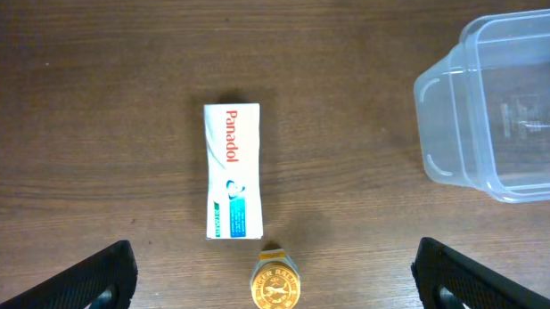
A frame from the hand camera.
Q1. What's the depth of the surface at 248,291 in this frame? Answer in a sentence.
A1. Relative to the camera, the surface at 248,291 sits at a depth of 28.1 cm.

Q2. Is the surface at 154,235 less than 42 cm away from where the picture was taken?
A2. Yes.

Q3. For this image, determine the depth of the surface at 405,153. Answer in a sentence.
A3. The camera depth at the surface at 405,153 is 29.4 cm.

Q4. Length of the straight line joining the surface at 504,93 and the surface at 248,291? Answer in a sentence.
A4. The vector from the surface at 504,93 to the surface at 248,291 has a length of 33.2 cm.

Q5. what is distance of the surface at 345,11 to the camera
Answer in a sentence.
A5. The surface at 345,11 lies at roughly 30.4 cm from the camera.

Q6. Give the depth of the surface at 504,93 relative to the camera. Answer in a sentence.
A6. The camera sees the surface at 504,93 at a depth of 29.7 cm.

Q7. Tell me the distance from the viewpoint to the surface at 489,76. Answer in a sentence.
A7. The camera depth at the surface at 489,76 is 29.8 cm.

